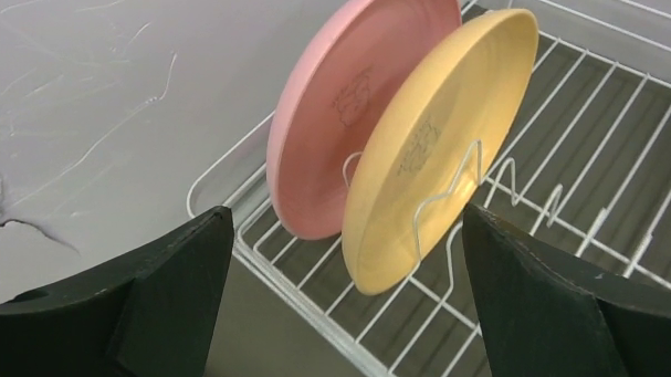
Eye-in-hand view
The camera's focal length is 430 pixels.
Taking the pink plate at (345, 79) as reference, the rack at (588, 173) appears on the right side in the photo.
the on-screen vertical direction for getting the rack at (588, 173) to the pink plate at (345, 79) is up
